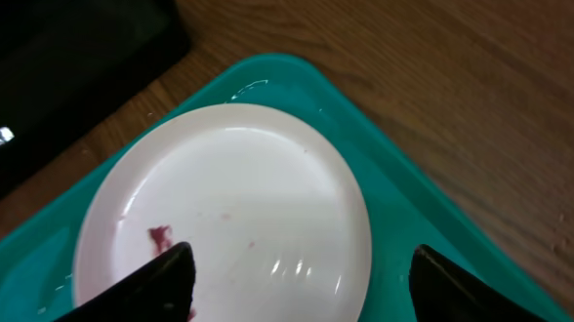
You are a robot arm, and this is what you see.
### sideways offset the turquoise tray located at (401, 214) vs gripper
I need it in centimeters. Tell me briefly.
Looks like 6.6 cm to the right.

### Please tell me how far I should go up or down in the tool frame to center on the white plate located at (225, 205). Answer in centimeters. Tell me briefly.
Go 5.9 cm down.

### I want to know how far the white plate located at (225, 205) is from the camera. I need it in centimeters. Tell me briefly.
Looks like 22.2 cm.

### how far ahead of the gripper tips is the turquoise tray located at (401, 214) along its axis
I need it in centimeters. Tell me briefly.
9.9 cm or so.

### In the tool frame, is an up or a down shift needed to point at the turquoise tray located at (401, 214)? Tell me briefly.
The gripper should go down.

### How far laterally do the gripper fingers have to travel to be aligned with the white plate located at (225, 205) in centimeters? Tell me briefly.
Approximately 5.3 cm to the left.

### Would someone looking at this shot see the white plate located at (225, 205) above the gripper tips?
Yes.

